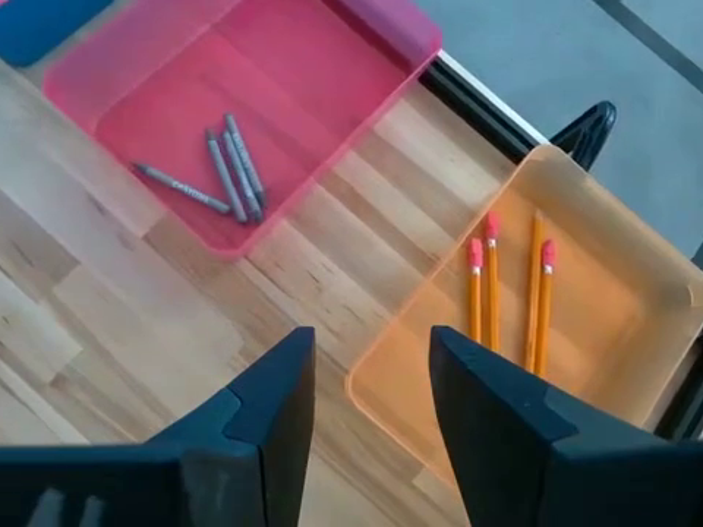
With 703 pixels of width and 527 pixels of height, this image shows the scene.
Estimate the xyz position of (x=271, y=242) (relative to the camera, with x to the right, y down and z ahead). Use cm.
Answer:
(-6.6, -1.8, 39.2)

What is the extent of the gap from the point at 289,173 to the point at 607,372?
1.063ft

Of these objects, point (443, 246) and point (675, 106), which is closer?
point (443, 246)

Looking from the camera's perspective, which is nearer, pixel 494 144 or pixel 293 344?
pixel 293 344

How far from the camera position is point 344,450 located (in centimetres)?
36.8

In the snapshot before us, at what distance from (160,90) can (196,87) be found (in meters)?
0.031

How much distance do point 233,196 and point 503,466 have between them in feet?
1.145

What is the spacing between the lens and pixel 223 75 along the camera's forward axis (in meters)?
0.414

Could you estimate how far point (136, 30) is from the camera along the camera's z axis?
1.197 feet

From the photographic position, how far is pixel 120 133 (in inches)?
15.26

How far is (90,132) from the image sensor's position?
0.383 m

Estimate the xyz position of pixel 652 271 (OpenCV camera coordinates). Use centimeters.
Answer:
(25.6, 0.7, 41.2)

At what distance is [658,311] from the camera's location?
424 mm

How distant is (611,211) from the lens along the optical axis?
15.39 inches

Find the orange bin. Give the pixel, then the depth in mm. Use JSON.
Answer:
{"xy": [640, 315], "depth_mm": 434}

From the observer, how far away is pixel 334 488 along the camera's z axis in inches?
14.20

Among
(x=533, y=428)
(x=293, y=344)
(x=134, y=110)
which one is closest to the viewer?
(x=533, y=428)

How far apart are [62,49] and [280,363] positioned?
43.9 centimetres
